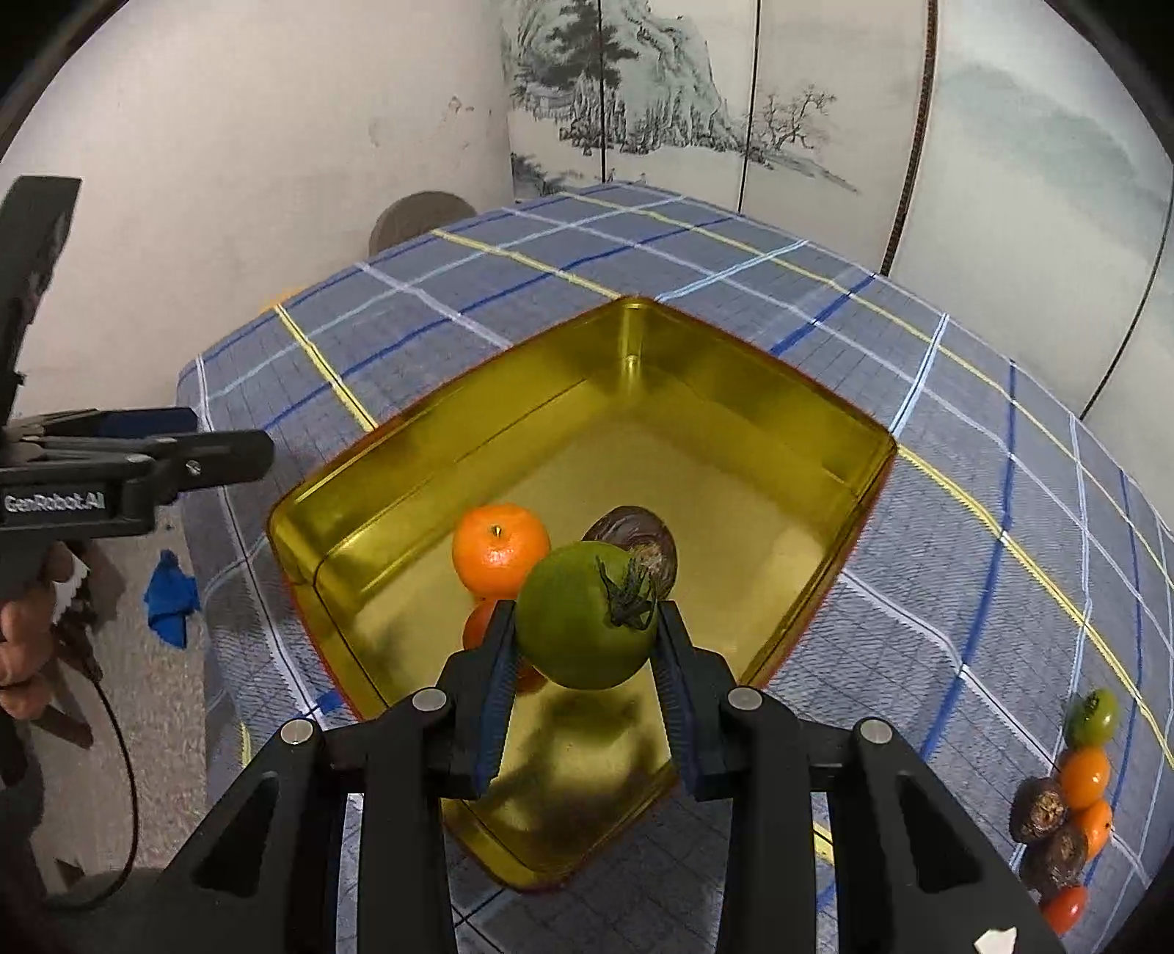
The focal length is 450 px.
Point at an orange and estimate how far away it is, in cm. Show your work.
Pixel: (499, 541)
Edge pixels: (466, 587), (524, 508)
Apparent size = sqrt((524 - 466)**2 + (587 - 508)**2) = 98 px
Actual size ~ 3.8 cm
Distance from the camera = focal length * actual size / apparent size = 450 * 3.8 / 98 = 17.4 cm
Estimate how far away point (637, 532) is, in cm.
17.0
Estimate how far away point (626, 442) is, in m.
0.241
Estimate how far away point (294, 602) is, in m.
0.131
